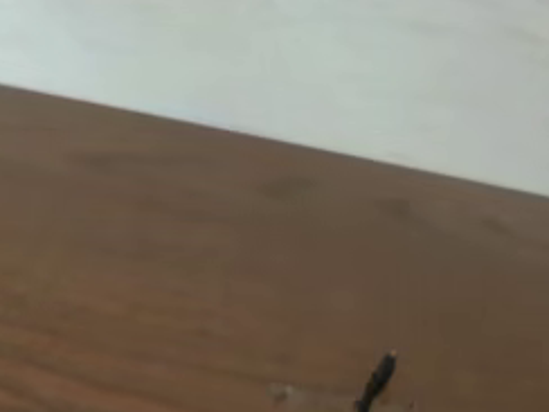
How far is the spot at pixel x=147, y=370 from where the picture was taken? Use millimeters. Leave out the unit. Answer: 349
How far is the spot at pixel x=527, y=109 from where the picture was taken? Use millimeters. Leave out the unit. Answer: 607
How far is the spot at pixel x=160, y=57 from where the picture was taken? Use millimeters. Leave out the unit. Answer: 600
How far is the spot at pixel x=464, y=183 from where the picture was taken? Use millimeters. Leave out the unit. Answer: 625
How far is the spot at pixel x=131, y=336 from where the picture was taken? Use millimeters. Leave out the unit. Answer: 368
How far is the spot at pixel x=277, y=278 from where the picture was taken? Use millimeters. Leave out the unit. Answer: 443
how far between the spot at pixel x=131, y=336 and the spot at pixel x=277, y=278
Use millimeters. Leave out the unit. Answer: 109
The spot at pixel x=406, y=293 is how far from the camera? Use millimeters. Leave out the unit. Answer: 458
